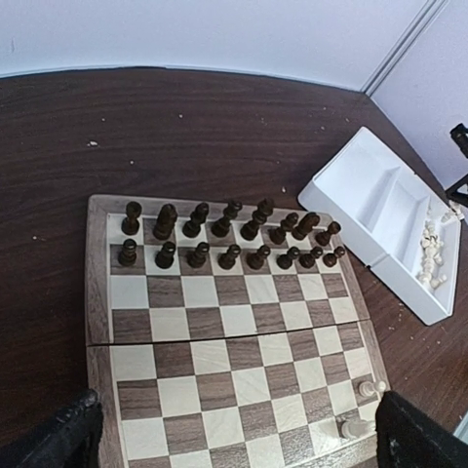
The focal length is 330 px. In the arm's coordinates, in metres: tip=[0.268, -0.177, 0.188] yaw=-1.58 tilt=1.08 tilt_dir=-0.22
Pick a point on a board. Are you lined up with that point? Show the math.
Board: pixel (238, 366)
Going straight down, the gripper lands at: (162, 429)
Error right in the picture ≈ 0.058 m
Error up in the picture ≈ 0.058 m
Picture right, in the arm's axes = (cos(yaw), sin(yaw)) = (cos(-1.58), sin(-1.58)) = (-0.009, -1.000)
Picture up, in the arm's axes = (-sin(yaw), cos(yaw)) = (1.000, -0.009)
Move = error right × picture right + error up × picture up = 0.058 × (-0.009, -1.000) + 0.058 × (1.000, -0.009) = (0.057, -0.059) m
Goal = tip + move = (0.268, -0.177) + (0.057, -0.059) = (0.325, -0.236) m
Distance to move = √(0.057² + (-0.059)²) = 0.082 m
Lined up (within 0.02 m)? 0.082 ≥ 0.02, so no
